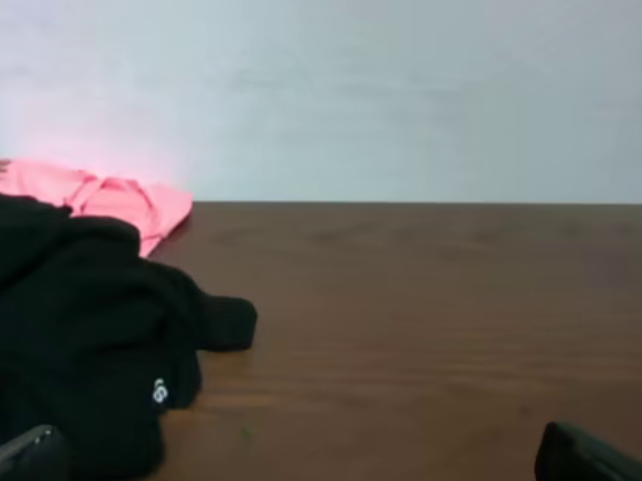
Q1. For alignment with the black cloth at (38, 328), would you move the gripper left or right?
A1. It's left for the black cloth at (38, 328).

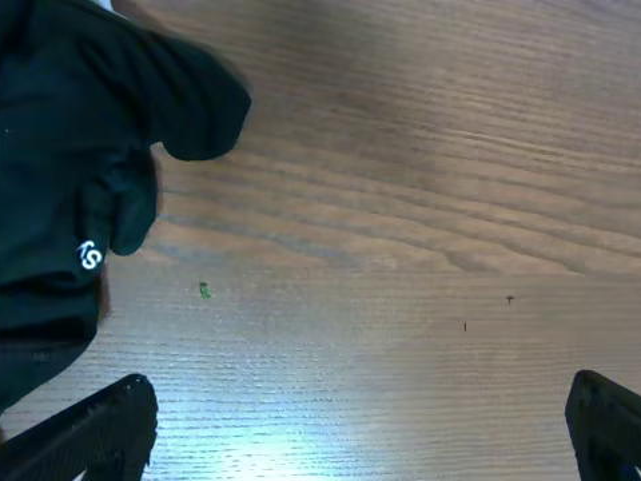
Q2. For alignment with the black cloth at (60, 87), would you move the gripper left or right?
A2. It's left for the black cloth at (60, 87).

